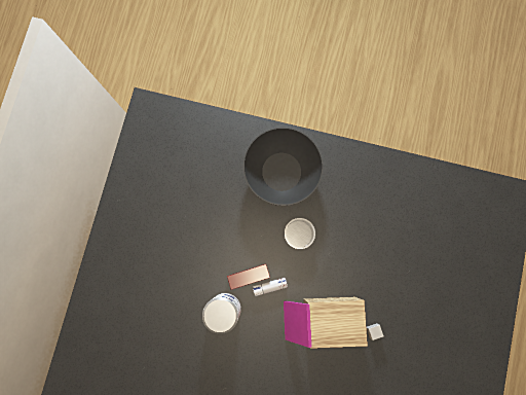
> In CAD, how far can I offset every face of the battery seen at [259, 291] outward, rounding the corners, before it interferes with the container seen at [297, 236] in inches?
About 2.5 inches.
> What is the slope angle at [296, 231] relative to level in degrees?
About 0°.
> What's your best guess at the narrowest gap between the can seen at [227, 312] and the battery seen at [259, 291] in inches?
About 1.4 inches.
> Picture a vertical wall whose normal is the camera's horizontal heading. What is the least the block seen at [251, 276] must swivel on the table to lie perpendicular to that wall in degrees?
About 71°.
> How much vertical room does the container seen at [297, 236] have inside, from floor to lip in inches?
About 1.2 inches.
